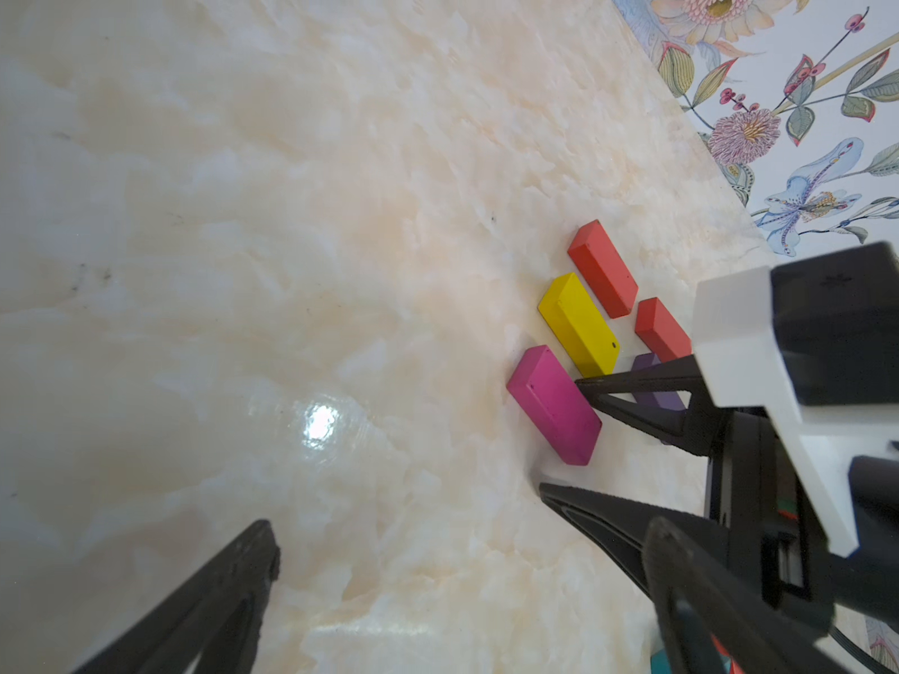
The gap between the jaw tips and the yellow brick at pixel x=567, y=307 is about 15.1 centimetres.
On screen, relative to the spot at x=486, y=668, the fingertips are higher.
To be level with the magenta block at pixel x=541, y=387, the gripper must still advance 9.6 centimetres.
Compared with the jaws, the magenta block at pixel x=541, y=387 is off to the right.
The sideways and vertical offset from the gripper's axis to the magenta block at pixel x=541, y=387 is 4.0 centimetres to the right and 2.3 centimetres down.
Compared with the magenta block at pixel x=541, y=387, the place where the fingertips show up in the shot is lower.
